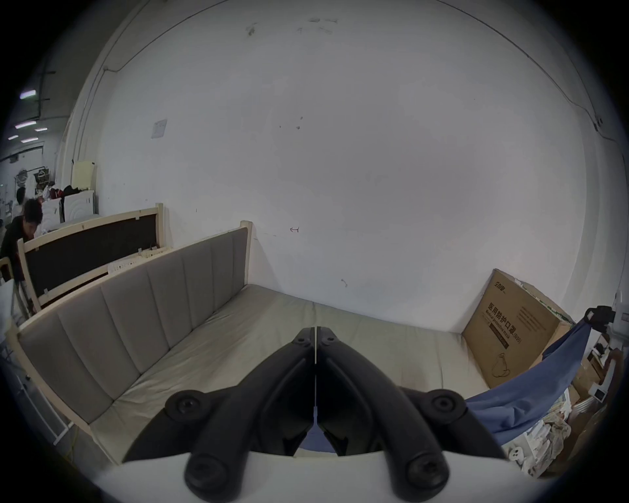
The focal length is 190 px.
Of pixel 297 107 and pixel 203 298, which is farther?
pixel 297 107

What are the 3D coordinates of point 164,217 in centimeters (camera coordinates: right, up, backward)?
(-119.2, 27.7, -115.9)

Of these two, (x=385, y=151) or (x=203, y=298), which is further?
(x=385, y=151)

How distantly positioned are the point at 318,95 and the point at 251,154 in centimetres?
49.3

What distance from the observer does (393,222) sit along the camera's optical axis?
2.864 feet

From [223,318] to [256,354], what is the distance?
0.260 m

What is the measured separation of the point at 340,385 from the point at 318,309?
3.196 ft

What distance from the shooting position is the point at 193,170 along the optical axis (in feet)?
3.299

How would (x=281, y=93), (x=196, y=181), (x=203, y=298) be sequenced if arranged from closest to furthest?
(x=203, y=298)
(x=281, y=93)
(x=196, y=181)

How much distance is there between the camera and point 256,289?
1073 millimetres

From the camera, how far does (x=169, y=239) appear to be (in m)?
1.204

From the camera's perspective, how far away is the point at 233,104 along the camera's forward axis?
838mm

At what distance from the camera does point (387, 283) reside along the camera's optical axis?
96.4 centimetres

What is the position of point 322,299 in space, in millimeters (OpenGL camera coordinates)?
(47, -278, -1068)

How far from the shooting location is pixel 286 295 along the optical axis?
1.083m

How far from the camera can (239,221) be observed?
103.7 centimetres

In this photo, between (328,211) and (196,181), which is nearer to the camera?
(328,211)

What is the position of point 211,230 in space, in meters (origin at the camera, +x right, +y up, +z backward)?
(-0.668, 0.145, -1.092)

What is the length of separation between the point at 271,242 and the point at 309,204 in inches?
12.16

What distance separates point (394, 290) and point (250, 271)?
86.5 centimetres

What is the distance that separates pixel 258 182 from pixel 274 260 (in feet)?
1.480

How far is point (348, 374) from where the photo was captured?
0.065m

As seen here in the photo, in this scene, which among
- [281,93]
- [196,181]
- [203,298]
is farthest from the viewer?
[196,181]
